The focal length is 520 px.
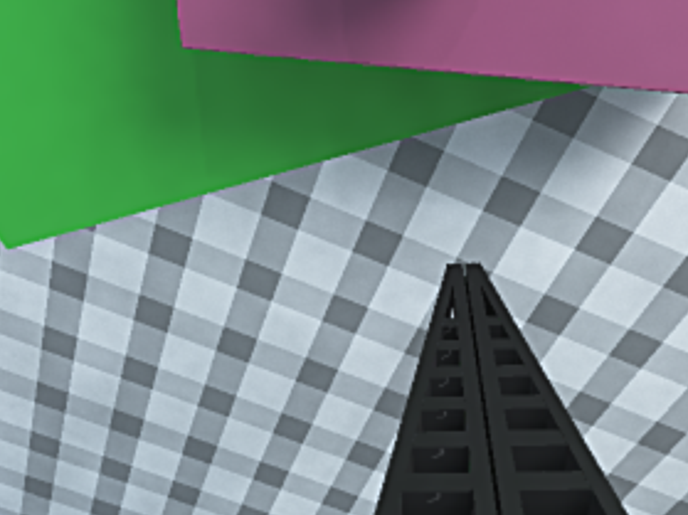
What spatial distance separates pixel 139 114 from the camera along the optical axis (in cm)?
25.4

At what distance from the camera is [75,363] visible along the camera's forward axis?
35.9 centimetres

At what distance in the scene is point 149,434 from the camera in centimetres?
38.3

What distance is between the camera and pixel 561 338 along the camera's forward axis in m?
0.28

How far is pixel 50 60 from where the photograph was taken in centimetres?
24.9

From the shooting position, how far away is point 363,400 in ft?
1.08

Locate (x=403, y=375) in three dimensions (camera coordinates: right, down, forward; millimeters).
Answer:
(38, 68, 311)

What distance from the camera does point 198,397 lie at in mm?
354

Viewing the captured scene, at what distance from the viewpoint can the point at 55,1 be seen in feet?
0.76

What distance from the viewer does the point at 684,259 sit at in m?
0.23
